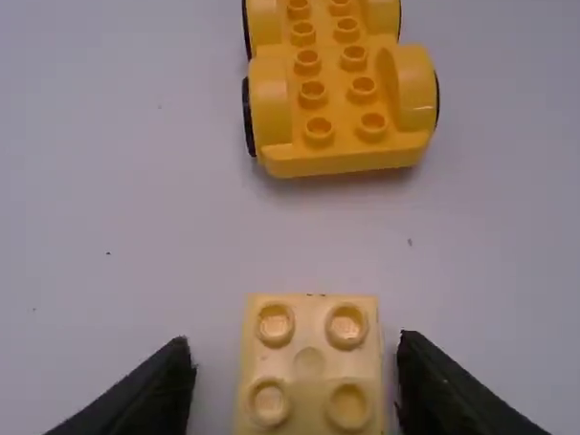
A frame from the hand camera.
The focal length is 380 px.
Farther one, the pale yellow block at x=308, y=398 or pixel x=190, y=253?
Pixel x=190, y=253
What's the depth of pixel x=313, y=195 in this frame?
127 mm
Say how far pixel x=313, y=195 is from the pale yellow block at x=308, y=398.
67 mm
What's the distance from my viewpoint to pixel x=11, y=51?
175 mm
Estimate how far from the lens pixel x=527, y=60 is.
156 mm
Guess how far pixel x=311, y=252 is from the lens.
117 mm
